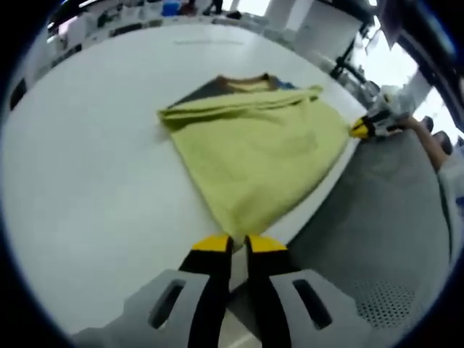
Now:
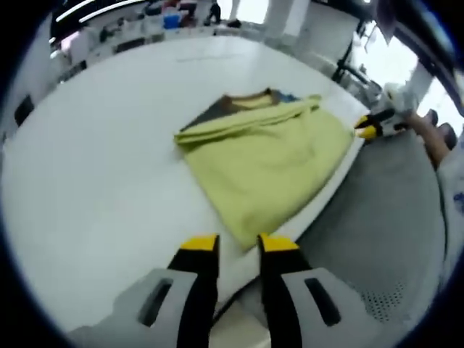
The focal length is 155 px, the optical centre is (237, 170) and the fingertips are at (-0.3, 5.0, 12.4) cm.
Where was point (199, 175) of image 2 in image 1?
[186, 156]
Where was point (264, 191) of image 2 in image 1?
[260, 178]
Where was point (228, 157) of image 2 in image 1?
[221, 138]
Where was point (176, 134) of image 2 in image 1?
[162, 110]
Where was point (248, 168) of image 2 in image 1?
[242, 152]
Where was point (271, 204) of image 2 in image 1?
[267, 192]
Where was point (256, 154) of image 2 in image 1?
[251, 138]
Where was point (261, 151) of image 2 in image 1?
[257, 135]
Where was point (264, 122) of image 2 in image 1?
[261, 106]
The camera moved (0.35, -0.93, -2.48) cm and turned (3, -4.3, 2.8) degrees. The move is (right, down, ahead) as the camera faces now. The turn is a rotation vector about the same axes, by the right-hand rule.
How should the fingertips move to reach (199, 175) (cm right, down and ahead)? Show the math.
Same point in image 1: (186, 156)
Lens distortion: small
With the camera's turn undone = (186, 156) rotated by (-3, 4.3, -2.8) degrees = (198, 167)
Disparity in y = 167 - 175 = -8 px, too small to triangulate
Depth ≈ 18.1 cm
Right of the camera = (x - centre x) * depth / focal length = (199 - 237) * 18.1 / 155 = -4.4 cm
Down from the camera = (y - centre y) * depth / focal length = (175 - 170) * 18.1 / 155 = 0.6 cm
From the fingertips = (right, down, depth) - fingertips = (-4.4, 0.6, 18.1) - (-0.3, 5.0, 12.4) = (-4.1, -4.4, 5.7) cm
Between the fingers? no
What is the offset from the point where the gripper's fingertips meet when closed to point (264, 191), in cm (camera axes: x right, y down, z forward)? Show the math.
Same point in image 1: (260, 178)
Lens distortion: small
With the camera's turn undone = (260, 178) rotated by (-3, 4.3, -2.8) degrees = (273, 185)
Disparity in x = 273 - 264 = 9 px, too small to triangulate
Depth ≈ 18.1 cm
Right of the camera ≈ 3.3 cm
Down from the camera ≈ 2.4 cm
From the fingertips = (right, down, depth) - fingertips = (3.3, 2.4, 18.1) - (-0.3, 5.0, 12.4) = (3.6, -2.6, 5.7) cm
Between the fingers? no
